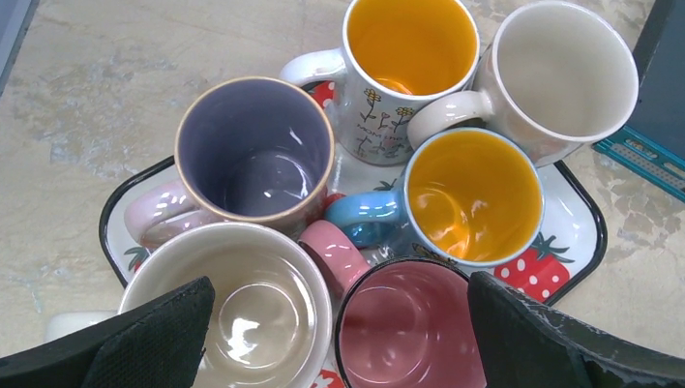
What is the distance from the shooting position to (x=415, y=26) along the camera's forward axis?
11.39 inches

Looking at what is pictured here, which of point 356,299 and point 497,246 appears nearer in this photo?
point 497,246

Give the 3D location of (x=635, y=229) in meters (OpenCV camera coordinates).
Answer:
(0.271, 0.033, 0.366)

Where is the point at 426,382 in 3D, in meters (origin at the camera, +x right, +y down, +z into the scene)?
(0.055, 0.123, 0.263)

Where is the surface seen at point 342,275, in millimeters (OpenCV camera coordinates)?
(0, 44, 223)

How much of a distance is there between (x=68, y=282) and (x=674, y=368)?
363mm

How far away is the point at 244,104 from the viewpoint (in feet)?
0.853

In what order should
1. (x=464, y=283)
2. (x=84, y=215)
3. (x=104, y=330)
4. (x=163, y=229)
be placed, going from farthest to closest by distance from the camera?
(x=84, y=215), (x=163, y=229), (x=464, y=283), (x=104, y=330)

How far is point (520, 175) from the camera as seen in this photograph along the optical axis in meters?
0.249

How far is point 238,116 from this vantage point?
0.888ft

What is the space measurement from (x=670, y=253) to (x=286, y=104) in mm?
369

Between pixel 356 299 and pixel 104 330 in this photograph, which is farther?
pixel 356 299

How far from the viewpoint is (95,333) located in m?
0.094

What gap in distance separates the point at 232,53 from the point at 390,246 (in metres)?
0.232

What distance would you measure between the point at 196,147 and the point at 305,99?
0.232ft

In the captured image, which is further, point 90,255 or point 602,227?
point 602,227

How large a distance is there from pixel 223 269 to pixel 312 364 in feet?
0.316

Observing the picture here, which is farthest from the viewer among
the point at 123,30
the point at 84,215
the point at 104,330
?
the point at 123,30

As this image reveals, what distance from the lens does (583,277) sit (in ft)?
1.090

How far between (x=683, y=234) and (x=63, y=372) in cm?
47.4

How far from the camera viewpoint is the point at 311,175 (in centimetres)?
32.5

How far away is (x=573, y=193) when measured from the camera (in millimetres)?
357

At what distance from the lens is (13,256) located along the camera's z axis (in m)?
0.318
